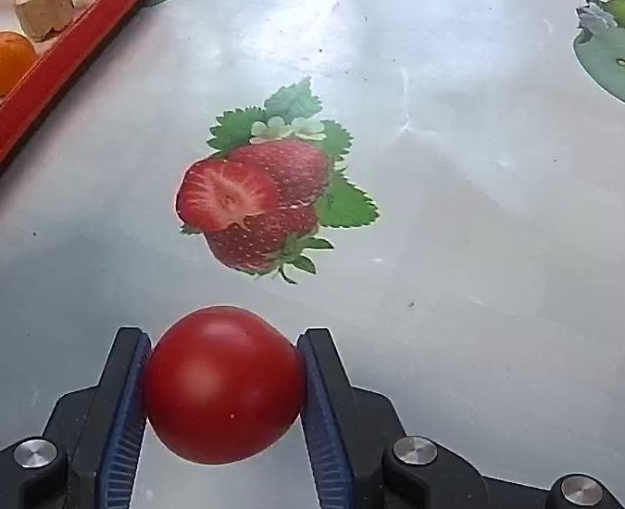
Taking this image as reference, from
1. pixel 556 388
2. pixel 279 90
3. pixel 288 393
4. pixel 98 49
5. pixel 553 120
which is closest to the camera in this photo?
pixel 288 393

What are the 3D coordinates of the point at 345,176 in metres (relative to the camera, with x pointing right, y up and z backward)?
(0.013, 0.028, -0.210)

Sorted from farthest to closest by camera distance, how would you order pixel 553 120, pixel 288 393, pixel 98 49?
pixel 98 49
pixel 553 120
pixel 288 393

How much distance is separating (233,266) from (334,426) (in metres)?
0.105

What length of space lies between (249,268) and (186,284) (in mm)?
22

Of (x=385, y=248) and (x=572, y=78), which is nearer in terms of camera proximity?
(x=385, y=248)

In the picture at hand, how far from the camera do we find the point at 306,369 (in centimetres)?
11.7

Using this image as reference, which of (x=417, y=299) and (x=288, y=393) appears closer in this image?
(x=288, y=393)

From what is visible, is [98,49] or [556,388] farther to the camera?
[98,49]

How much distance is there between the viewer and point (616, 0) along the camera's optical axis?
255mm

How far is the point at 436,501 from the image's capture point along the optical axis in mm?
77

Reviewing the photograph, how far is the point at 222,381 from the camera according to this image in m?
0.105

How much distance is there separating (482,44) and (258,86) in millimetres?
106

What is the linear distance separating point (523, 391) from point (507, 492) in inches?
3.21

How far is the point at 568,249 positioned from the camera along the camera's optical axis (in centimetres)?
18.2

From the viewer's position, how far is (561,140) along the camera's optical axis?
0.208 metres

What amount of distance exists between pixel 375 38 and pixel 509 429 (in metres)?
0.183

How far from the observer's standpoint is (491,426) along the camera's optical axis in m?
0.154

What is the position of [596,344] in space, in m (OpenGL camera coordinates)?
(0.090, -0.029, -0.162)

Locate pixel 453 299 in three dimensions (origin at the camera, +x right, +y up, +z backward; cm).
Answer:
(4.5, -1.5, -17.8)

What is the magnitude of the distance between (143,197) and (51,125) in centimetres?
7.7

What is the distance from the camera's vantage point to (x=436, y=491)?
0.079 m

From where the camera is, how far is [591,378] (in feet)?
0.515
